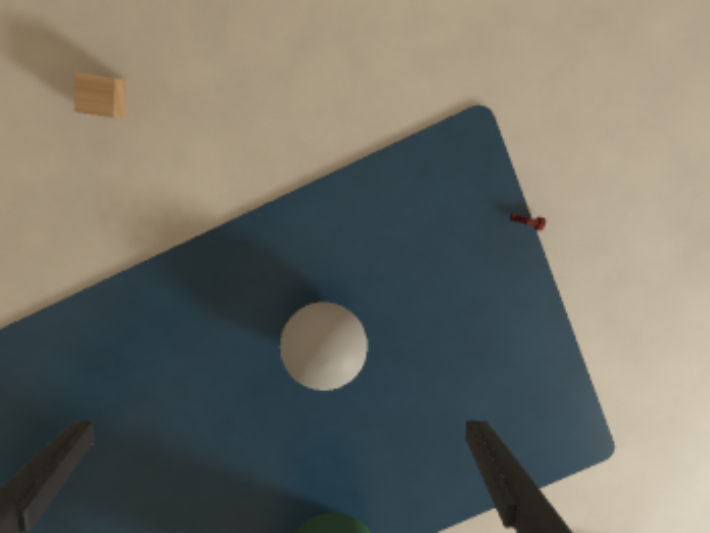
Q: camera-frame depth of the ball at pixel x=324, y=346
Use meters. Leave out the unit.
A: 0.33
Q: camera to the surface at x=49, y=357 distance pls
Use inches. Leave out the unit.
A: 14
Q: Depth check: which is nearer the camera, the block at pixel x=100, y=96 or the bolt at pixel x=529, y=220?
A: block
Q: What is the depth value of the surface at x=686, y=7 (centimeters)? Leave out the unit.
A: 35
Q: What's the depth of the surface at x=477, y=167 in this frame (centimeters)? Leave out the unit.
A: 36
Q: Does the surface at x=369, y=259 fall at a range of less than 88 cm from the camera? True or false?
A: true
